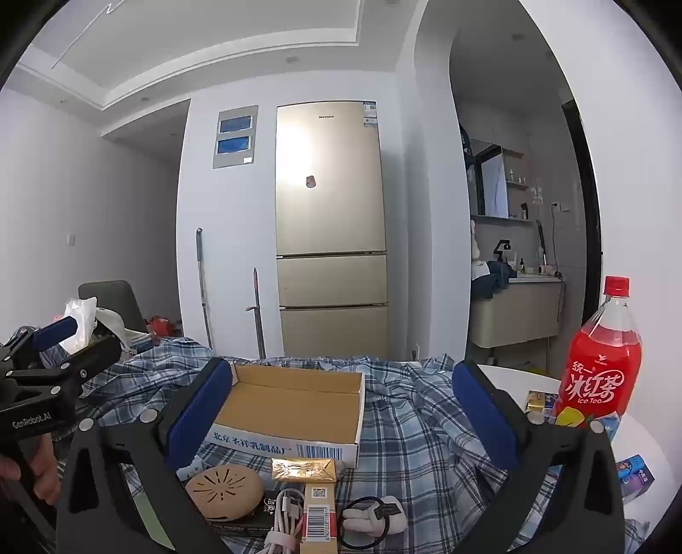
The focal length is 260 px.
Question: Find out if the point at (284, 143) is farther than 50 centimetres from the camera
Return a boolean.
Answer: True

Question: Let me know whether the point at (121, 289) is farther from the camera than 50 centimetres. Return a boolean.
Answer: True

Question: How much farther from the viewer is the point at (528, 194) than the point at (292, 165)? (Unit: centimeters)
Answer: 49.1 centimetres.

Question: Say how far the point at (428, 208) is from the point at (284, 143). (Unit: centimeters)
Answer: 81.8 centimetres.

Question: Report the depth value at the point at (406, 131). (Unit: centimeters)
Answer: 151.1 centimetres.

